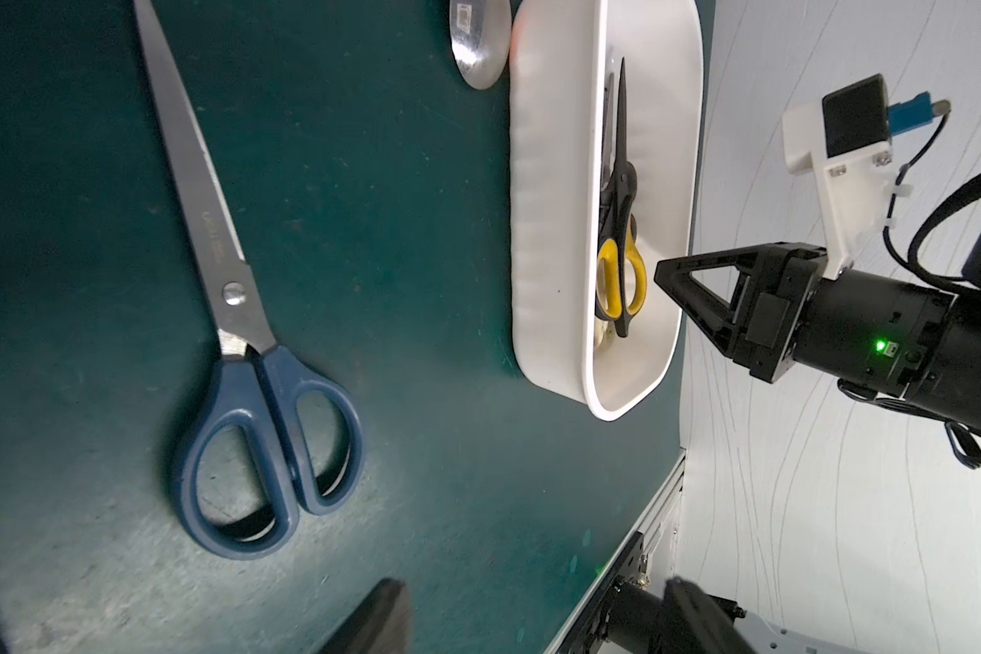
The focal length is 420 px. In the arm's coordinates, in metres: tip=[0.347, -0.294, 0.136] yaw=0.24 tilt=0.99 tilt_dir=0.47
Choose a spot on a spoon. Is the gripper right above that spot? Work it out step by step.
Spoon: at (479, 24)
Where the gripper would land: (285, 465)
Error right in the image ~ 0.113 m
Error up in the image ~ 0.167 m
Image right, in the arm's axes = (cos(yaw), sin(yaw)) = (cos(0.24), sin(0.24)) = (0.971, 0.238)
Image up, in the arm's axes = (-sin(yaw), cos(yaw)) = (-0.238, 0.971)
Move = error right * image right + error up * image up = 0.113 * (0.971, 0.238) + 0.167 * (-0.238, 0.971) = (0.070, 0.189) m
Target = tip + move = (0.347, -0.294) + (0.070, 0.189) = (0.417, -0.105) m
Distance to move = sqrt(0.070**2 + 0.189**2) = 0.202 m
Lined up (within 0.02 m)? 0.202 >= 0.02, so no
